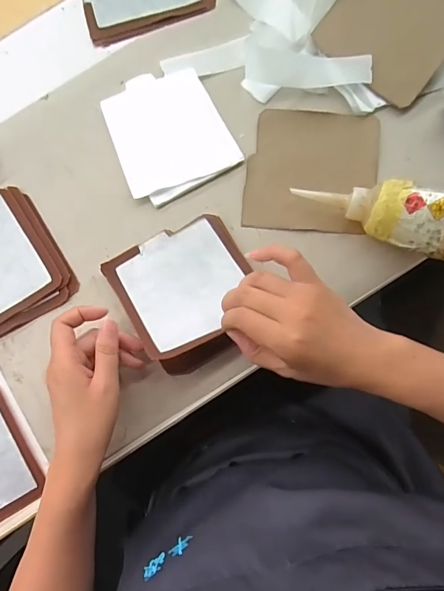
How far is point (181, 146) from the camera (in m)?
0.40
